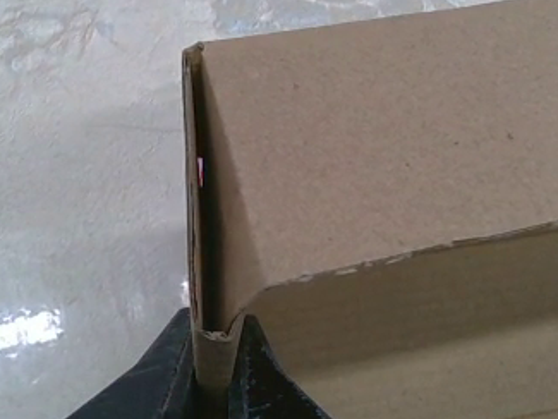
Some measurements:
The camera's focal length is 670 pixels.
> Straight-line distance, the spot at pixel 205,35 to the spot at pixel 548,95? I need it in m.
0.107 meters
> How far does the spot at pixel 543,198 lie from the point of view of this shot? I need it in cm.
13.1 centimeters
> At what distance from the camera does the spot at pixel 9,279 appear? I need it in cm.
18.2 centimeters
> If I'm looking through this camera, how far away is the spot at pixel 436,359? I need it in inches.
7.4 inches
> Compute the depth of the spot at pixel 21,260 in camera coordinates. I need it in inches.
7.2 inches
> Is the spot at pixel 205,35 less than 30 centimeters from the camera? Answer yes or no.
yes
